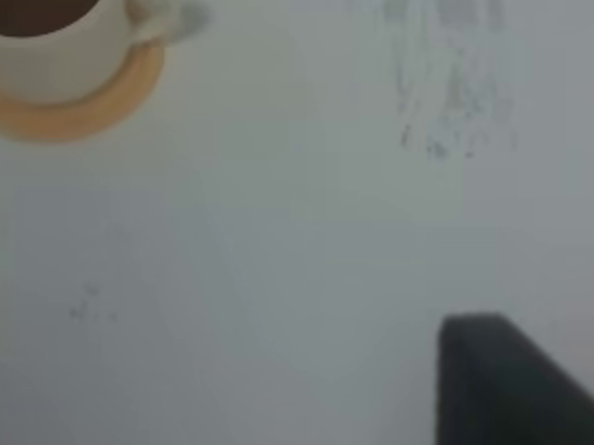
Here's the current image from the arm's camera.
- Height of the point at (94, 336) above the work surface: 0.0 cm
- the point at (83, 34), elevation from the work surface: 3.8 cm
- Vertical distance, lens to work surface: 35.0 cm
